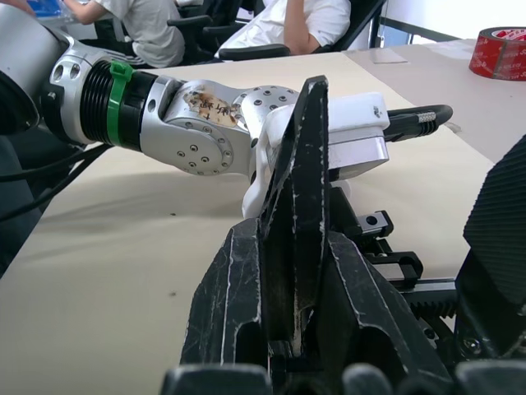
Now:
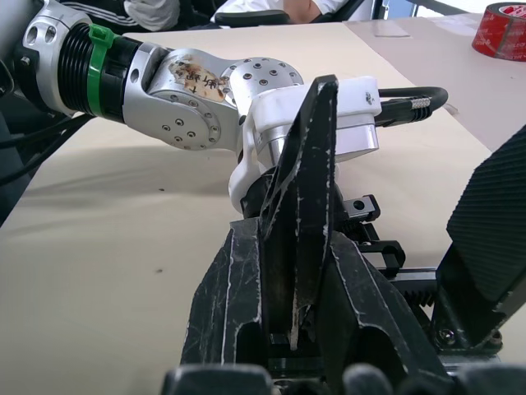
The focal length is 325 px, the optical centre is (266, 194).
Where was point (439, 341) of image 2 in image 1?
[464, 350]
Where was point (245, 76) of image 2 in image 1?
[255, 103]
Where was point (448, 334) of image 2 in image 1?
[473, 343]
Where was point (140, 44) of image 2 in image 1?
[156, 77]
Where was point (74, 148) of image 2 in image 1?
[87, 177]
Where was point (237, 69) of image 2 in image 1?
[247, 97]
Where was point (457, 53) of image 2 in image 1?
[455, 75]
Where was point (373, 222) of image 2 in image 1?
[387, 238]
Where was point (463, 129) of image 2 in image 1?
[469, 146]
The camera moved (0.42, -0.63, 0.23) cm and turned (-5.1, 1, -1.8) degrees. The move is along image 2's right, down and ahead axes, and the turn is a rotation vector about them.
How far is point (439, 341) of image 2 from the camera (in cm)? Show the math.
Same point in image 1: (464, 350)
Lens distortion: small
With the camera's turn undone = (464, 350) rotated by (5.1, -1, 1.8) degrees = (445, 320)
Disparity in y = 320 − 341 = -21 px
Pixels from centre = 320 − 194 = 126 px
Depth = (focal length × move down − pixels from centre × move ahead) / disparity = (325 × (-0.63) − 126 × 0.23) / (-21) = (-204.75 − 28.98) / (-21) = -233.73 / (-21) = 11.1 cm
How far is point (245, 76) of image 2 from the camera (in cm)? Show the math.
Same point in image 1: (255, 103)
Lens distortion: small
With the camera's turn undone = (255, 103) rotated by (5.1, -1, 1.8) degrees = (252, 70)
Disparity in x = 252 − 245 = 7 px, too small to triangulate
Depth ≈ 20.5 cm
